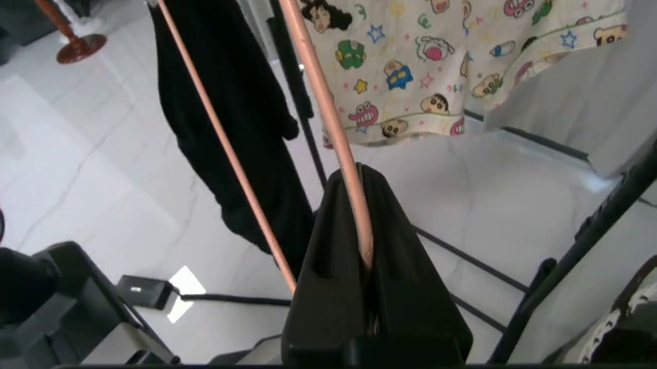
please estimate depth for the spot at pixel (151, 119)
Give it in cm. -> 184.7 cm from the camera.
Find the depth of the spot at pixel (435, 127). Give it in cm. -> About 60.6 cm.
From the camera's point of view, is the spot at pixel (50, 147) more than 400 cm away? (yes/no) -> No
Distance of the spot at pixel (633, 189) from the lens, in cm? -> It's roughly 44.7 cm from the lens.
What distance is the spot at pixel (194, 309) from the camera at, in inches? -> I'd say 45.3 in.
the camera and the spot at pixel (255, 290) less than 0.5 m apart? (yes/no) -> No
